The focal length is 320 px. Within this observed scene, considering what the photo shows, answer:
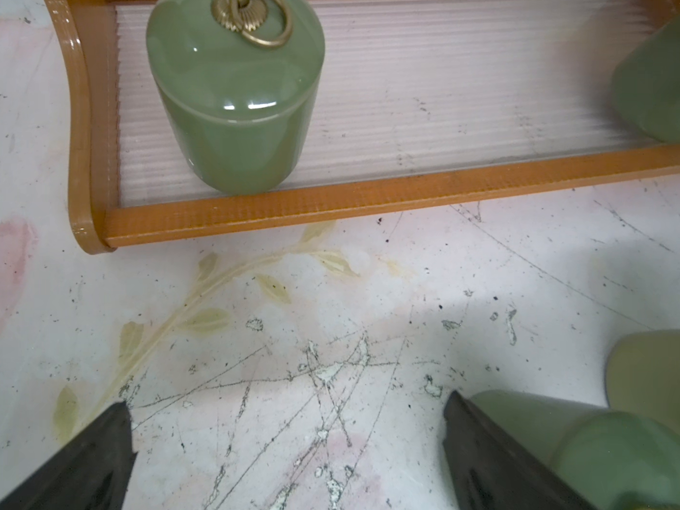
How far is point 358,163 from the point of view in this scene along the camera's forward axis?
23.1cm

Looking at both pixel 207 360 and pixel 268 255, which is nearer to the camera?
pixel 207 360

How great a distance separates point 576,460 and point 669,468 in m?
0.028

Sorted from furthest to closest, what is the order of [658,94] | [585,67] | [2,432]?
1. [585,67]
2. [658,94]
3. [2,432]

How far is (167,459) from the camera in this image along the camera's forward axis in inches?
6.49

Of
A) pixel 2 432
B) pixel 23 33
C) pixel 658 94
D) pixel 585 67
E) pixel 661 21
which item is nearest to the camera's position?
pixel 2 432

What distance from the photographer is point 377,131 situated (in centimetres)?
24.1

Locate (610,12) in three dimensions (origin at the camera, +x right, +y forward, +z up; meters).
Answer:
(0.245, 0.331, 0.210)

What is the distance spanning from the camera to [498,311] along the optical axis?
232mm

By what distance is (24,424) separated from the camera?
151 millimetres

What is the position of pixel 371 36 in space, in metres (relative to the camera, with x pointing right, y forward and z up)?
(0.024, 0.259, 0.164)

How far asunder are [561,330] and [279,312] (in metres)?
0.185

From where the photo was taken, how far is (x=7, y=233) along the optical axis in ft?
0.546

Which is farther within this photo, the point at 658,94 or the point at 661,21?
the point at 661,21

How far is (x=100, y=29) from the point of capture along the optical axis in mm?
177

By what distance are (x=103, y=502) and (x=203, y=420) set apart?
10.2 centimetres

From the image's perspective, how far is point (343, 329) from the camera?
8.04 inches

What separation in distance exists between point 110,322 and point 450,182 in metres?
0.222

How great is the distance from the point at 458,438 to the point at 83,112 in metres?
0.214

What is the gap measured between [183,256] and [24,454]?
121mm

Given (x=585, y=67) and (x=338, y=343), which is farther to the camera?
(x=585, y=67)

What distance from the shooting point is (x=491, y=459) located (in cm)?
8.4

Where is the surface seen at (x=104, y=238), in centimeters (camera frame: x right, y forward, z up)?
(-12.5, 15.6, 0.8)
